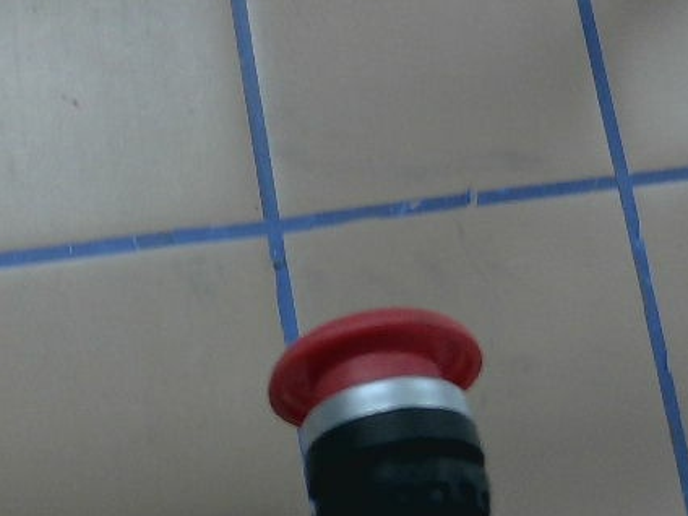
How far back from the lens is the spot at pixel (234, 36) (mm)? 494 mm
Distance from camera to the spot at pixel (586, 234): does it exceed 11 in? yes
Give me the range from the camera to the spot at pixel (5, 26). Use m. 0.47 m
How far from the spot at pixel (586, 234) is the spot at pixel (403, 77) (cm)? 16 cm
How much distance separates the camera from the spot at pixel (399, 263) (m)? 0.48 m
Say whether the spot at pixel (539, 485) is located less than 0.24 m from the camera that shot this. no
